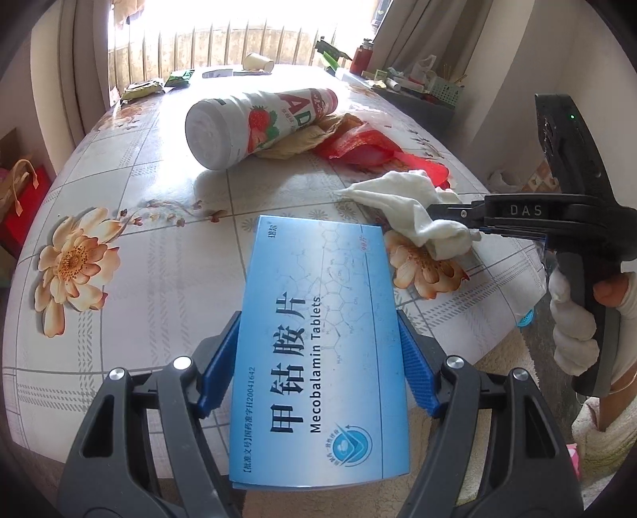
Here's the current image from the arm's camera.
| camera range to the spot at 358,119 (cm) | 25 |
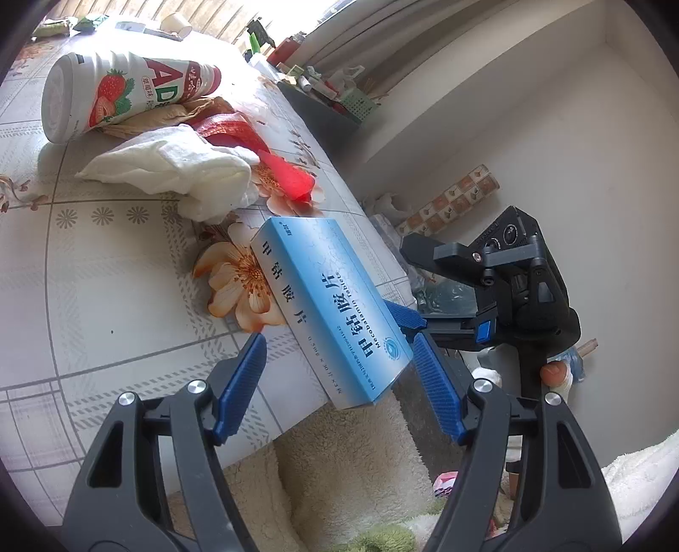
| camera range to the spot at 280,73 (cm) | 80 |
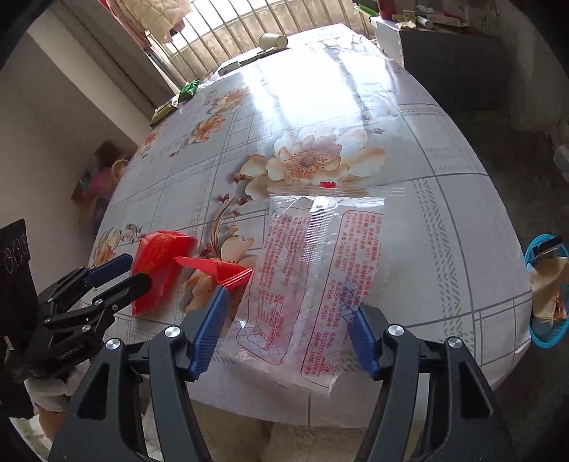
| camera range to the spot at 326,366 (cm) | 9 |
